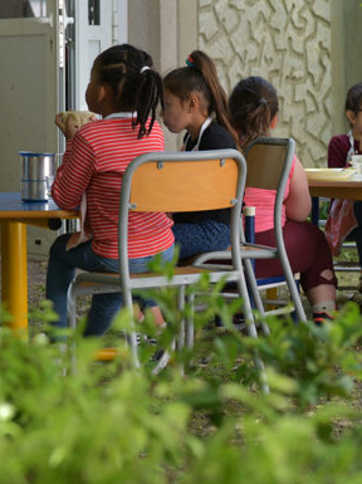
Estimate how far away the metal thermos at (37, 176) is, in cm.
348.8
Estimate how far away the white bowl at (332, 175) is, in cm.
435.9
